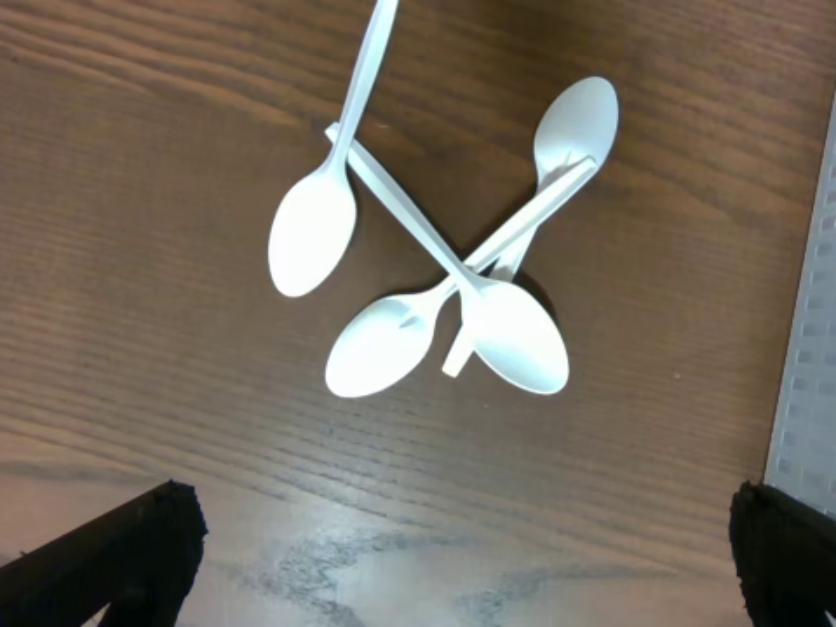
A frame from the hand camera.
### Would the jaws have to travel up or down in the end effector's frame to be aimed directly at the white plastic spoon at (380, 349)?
Down.

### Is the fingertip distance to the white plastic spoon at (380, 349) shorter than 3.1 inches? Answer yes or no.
No.

